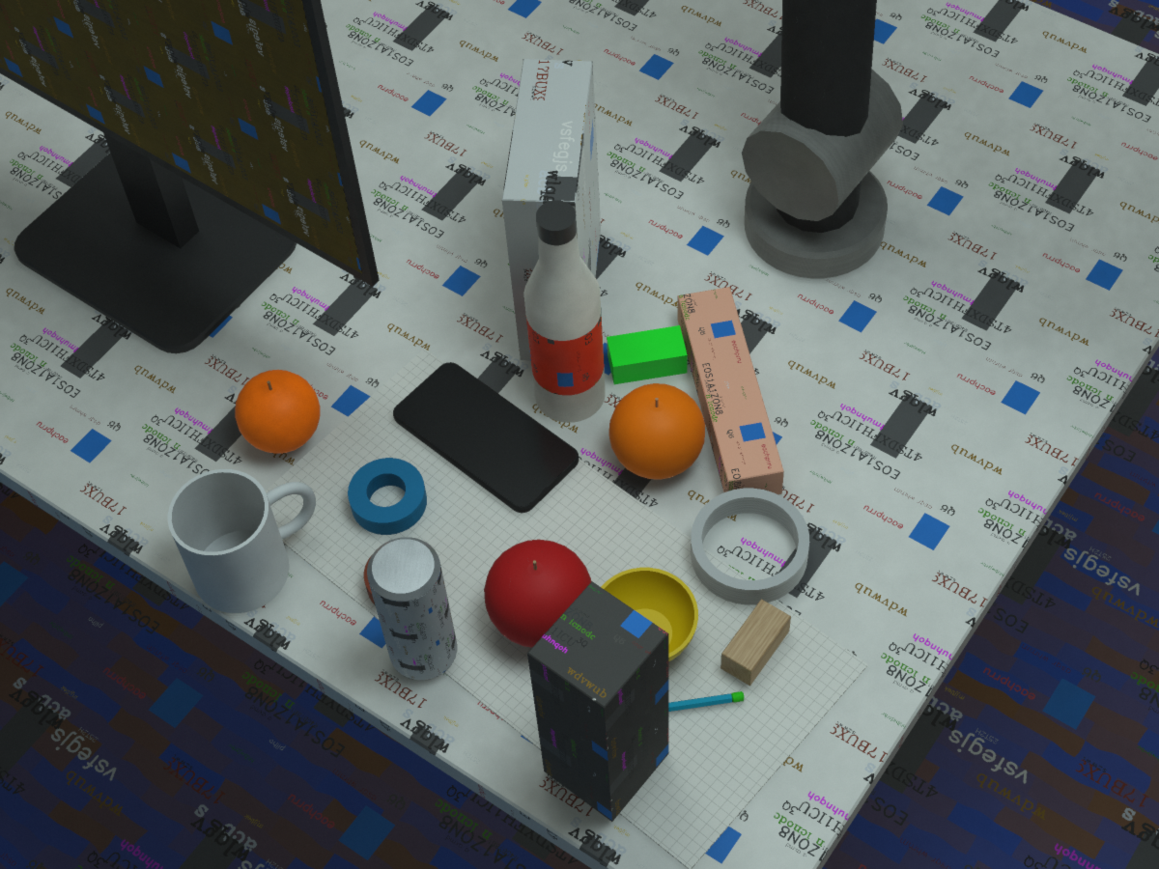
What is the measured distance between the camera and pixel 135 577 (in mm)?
2456

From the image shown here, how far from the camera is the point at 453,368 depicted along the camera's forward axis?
1577 millimetres

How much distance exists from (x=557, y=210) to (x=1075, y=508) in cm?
129.6

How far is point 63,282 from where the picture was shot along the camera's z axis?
1649mm

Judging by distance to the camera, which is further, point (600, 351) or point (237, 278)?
point (237, 278)

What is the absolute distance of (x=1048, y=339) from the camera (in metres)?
1.581

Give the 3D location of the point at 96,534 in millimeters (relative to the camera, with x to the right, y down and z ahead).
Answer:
(-396, 82, 1514)

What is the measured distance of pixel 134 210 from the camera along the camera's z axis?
5.470ft

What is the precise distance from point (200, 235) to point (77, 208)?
0.123 m

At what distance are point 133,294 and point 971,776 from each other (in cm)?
119.5

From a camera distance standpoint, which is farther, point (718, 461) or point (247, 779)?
point (247, 779)

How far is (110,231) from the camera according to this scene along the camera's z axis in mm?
1680

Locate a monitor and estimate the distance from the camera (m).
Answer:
(203, 124), 1.433 m

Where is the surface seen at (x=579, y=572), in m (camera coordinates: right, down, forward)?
(0.000, 0.104, 1.397)

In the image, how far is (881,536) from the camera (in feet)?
4.855

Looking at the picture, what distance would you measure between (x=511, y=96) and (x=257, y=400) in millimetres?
444

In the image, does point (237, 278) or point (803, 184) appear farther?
point (237, 278)

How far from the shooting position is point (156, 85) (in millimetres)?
1434
